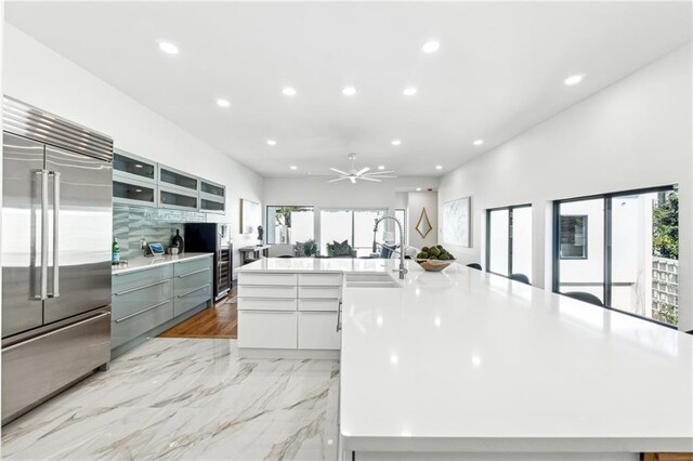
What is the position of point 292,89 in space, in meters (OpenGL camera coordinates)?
(-0.56, 1.47, -3.17)

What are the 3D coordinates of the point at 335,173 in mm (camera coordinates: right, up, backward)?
(-296, 1482, -7949)

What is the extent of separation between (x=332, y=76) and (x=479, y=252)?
4.66 meters

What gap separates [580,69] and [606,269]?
2038mm

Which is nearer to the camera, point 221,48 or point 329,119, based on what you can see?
point 221,48

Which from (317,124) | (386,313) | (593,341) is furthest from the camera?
(317,124)

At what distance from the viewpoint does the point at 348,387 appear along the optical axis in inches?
28.0

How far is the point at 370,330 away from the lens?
1.11m

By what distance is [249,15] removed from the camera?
2094 mm

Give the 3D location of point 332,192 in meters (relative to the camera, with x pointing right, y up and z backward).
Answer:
(-0.37, 1.06, -8.40)

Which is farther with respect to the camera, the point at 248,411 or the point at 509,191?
the point at 509,191

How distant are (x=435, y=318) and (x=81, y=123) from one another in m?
3.52

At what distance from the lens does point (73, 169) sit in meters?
2.20

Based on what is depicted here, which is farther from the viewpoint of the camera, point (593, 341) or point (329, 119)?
point (329, 119)

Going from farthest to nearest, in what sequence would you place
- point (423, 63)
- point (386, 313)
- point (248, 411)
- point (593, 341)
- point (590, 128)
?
point (590, 128) > point (423, 63) > point (248, 411) > point (386, 313) > point (593, 341)

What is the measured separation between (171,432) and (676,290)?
3.91m

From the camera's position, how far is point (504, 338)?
1038 mm

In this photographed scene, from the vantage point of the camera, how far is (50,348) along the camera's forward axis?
2.05 metres

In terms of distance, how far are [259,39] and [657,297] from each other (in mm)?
4022

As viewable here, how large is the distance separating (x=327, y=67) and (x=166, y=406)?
9.80ft

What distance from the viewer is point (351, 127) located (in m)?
4.34

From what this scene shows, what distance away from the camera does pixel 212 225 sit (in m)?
4.94

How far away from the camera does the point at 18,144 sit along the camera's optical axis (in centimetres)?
185
